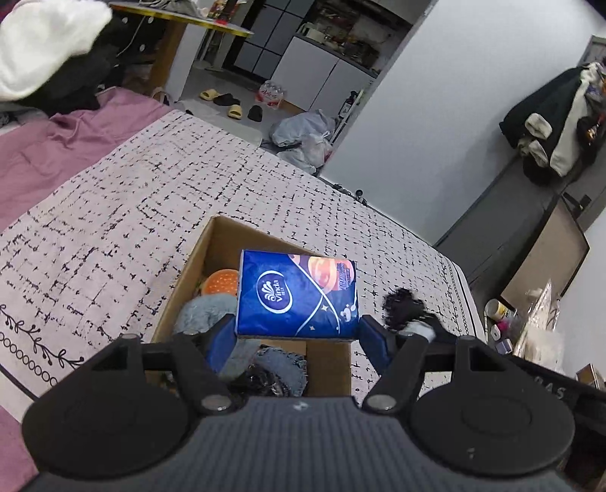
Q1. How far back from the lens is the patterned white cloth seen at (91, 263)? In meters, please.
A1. 0.249m.

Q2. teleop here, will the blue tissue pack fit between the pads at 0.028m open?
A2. No.

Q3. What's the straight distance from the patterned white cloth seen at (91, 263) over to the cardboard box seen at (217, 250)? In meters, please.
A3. 0.150m.

